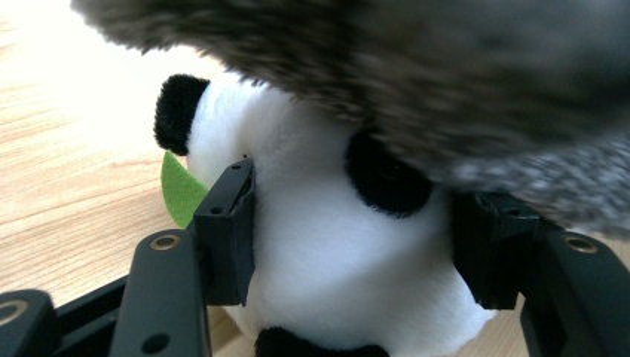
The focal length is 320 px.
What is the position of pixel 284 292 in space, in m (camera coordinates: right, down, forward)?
(-0.008, 0.030, 0.086)

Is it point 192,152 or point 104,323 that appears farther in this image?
point 192,152

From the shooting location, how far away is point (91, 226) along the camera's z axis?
0.477ft

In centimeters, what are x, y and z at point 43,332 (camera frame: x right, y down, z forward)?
(-4.4, 2.5, 5.2)

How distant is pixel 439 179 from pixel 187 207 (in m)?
0.086

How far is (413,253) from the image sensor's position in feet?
0.281

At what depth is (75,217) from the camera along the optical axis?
146 mm

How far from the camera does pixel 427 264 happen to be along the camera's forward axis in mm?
87

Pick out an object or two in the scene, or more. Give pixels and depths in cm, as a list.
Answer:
- black-and-white panda plush (320, 246): 8.4 cm
- green felt leaf (179, 191): 12.0 cm

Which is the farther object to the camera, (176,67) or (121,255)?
(176,67)

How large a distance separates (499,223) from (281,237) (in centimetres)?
5.2

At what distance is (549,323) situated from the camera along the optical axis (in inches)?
2.49

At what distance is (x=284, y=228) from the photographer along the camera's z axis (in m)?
0.085

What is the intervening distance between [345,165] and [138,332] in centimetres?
6.4

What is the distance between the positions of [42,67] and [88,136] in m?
0.066

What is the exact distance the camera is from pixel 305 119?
96 millimetres

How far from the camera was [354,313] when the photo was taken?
0.282ft

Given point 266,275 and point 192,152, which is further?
point 192,152
